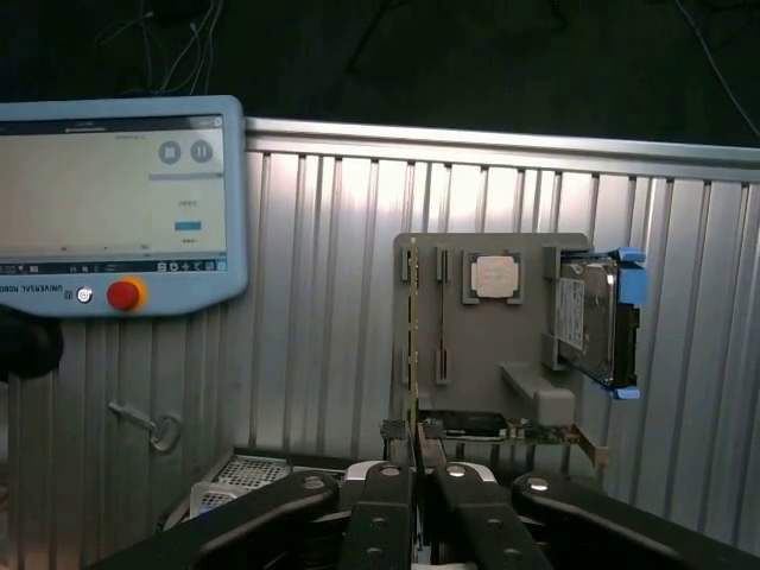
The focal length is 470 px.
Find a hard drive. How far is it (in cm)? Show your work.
Location: (597, 291)
Edge pixels: (591, 377), (604, 258)
Apparent size = sqrt((604 - 591)**2 + (377 - 258)**2) = 120 px
Real size ~ 10.2 cm
Depth = focal length * real size / apparent size = 470 * 10.2 / 120 = 40.0 cm
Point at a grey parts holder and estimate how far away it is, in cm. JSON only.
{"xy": [487, 349], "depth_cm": 51.2}
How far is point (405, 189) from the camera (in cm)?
51.5
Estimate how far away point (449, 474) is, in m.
0.109
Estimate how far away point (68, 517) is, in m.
0.555
